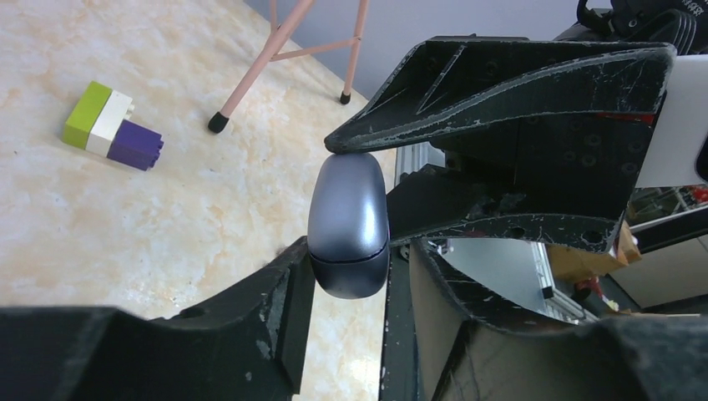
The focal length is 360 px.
The distance of the charging case at (349, 226) from the point at (196, 210) is about 35cm.
Measured point to point, the point at (647, 80) and the point at (402, 204) are 11cm apart.
The range from the camera to the charging case at (349, 226) is 11cm.
In this image, the depth of the point at (209, 48) is roughly 55cm.
The point at (196, 210) is at a depth of 41cm.
Along the camera's viewing axis, the point at (678, 374) is 3cm out.
The point at (318, 246) and the point at (375, 22) differ in depth, and the closer of them is the point at (318, 246).
The camera is separated from the point at (402, 204) by 18cm.
